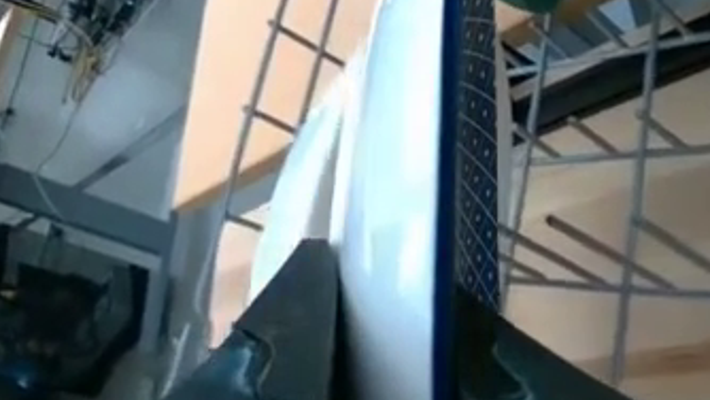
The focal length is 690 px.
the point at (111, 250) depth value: 2142 mm
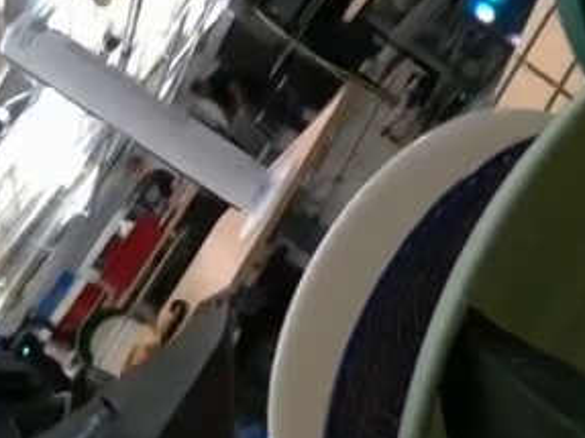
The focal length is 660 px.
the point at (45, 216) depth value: 4516 mm
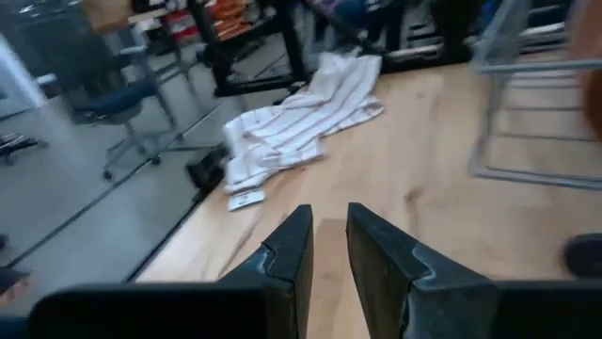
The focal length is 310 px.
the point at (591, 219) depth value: 258 mm
